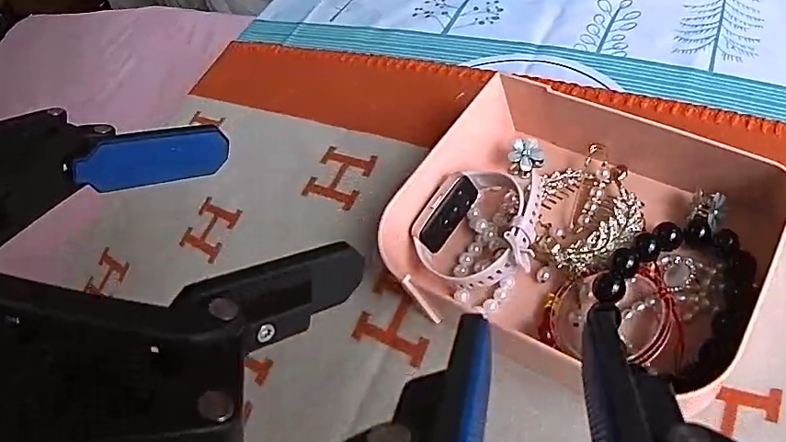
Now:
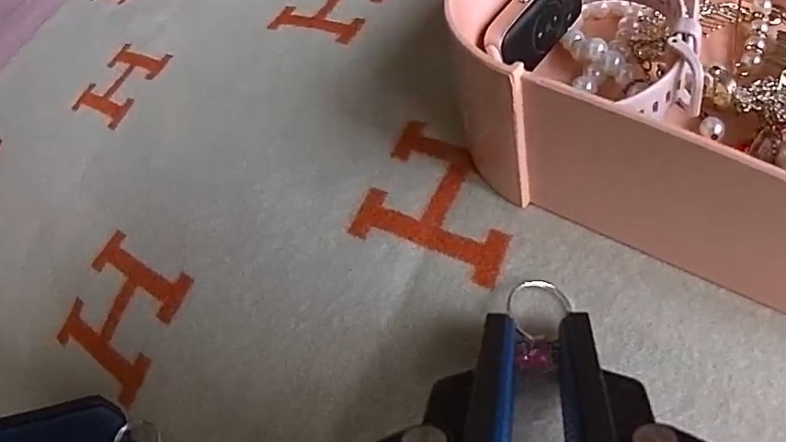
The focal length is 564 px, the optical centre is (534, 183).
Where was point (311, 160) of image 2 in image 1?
hidden
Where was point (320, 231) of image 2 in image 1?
[337, 335]
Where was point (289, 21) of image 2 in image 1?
[313, 190]
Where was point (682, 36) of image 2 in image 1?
[515, 230]
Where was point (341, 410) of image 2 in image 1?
[347, 427]
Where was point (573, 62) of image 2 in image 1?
[471, 230]
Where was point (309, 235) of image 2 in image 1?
[332, 338]
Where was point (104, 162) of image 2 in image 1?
hidden
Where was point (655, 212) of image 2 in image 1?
hidden
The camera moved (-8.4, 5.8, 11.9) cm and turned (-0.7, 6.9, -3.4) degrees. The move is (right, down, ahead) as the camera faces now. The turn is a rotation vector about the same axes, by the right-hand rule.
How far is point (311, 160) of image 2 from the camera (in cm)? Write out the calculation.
In image 1: hidden, so can't triangulate
Depth by eye ≈ 16.6 cm
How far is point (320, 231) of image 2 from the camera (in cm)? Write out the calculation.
In image 1: (337, 335)
Lens distortion: too large to triangulate
Depth by eye ≈ 15.0 cm
